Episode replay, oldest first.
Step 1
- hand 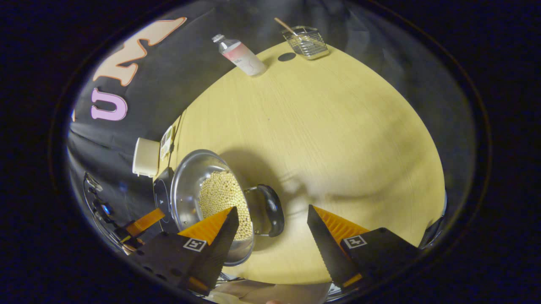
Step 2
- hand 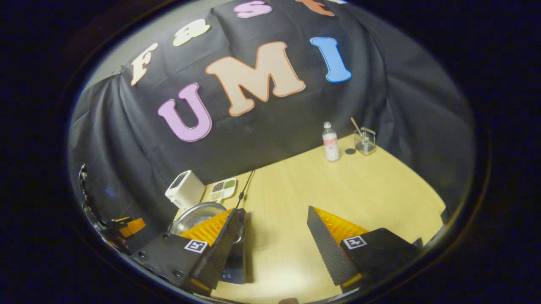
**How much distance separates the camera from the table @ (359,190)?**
37.0 cm

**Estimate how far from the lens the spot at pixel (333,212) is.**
34.9 cm

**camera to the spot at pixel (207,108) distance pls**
52.6 cm

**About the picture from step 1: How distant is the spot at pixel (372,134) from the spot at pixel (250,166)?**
22.8 cm

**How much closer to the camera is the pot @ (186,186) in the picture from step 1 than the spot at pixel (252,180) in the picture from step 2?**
37.3 cm

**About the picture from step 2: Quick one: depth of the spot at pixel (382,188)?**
32.3 cm

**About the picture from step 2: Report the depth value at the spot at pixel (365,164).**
45.2 cm

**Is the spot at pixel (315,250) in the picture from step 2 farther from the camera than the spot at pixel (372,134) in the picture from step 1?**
Yes

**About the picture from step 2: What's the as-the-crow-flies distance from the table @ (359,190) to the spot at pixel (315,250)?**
25.8 cm

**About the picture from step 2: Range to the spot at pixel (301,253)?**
26.5 cm

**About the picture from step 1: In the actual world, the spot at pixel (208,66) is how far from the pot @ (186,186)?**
45.6 cm

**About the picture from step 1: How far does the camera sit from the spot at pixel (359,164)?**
16.8 cm

